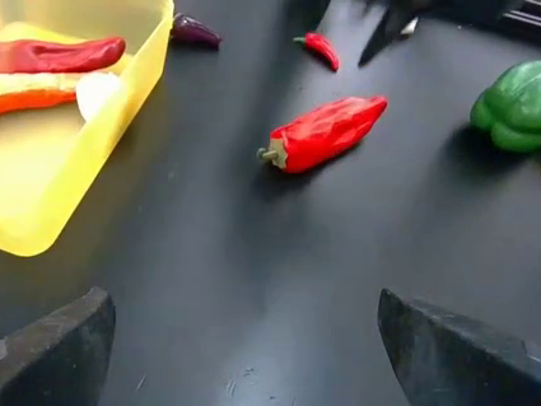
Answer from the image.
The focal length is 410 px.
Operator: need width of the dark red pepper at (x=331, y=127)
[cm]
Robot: I'd say 4.4 cm.
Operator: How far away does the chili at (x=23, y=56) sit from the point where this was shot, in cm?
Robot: About 34.9 cm.
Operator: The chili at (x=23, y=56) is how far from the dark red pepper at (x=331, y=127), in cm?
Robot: About 26.9 cm apart.
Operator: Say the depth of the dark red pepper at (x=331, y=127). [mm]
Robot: Around 348 mm.
